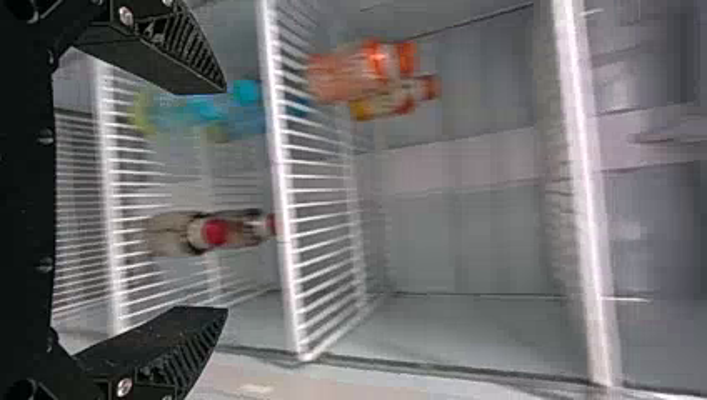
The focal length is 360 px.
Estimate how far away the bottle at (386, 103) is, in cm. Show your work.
Physical size ≈ 13.7 cm
Endpoints: (352, 117), (437, 83)
Size in the image = √((437 - 352)² + (117 - 83)²) = 92 px
Distance from the camera = focal length · physical size / size in the image = 360 · 13.7 / 92 = 53.6 cm
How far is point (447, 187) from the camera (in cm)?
64.8
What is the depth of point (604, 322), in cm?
27.1
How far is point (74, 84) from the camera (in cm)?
71.1
